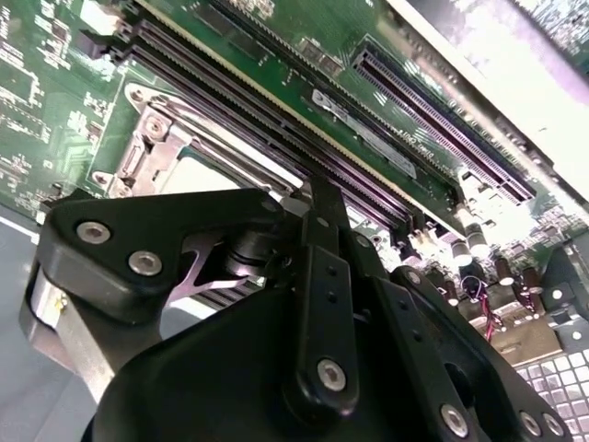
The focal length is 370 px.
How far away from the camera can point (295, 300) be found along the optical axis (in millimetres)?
83

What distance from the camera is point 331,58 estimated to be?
127 mm

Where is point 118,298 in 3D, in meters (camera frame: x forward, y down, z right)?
(0.070, 0.016, -0.034)

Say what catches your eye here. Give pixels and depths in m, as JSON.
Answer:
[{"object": "cpu", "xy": [199, 174], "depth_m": 0.161}]

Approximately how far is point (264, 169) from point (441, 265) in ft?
0.343

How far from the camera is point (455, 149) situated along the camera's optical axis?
134mm

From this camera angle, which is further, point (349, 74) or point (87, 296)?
point (349, 74)

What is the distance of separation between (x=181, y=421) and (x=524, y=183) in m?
0.144

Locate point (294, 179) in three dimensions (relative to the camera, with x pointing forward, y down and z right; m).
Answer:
(0.160, -0.017, 0.001)

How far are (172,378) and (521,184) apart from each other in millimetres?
140

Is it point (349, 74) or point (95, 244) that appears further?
point (349, 74)

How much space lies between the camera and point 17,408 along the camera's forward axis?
16.5 cm

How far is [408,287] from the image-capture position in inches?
4.56

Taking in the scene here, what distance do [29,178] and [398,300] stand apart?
195 mm

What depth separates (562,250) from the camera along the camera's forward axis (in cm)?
16.9

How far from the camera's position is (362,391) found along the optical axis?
0.239 feet

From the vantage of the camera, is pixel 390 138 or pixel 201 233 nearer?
pixel 201 233

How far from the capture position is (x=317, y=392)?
0.197 ft
